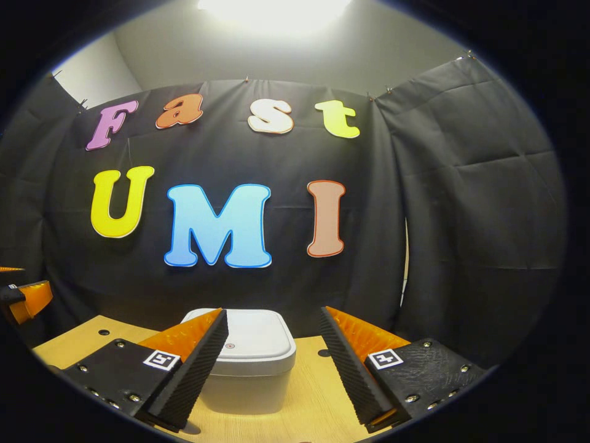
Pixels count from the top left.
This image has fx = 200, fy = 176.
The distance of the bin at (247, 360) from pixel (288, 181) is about 23 inches.
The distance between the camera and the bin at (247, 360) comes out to 8 inches.
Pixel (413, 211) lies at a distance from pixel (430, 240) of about 6 inches.
